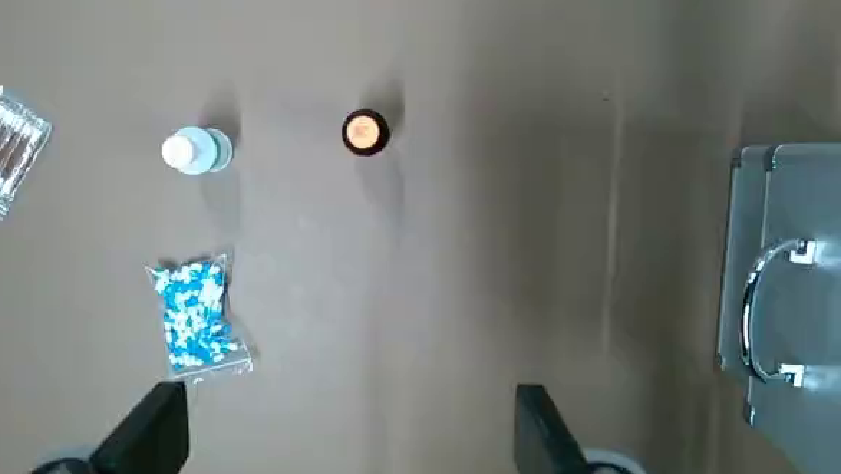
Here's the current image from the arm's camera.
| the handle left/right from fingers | 0.32 m to the right |
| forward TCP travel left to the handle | 0.27 m |
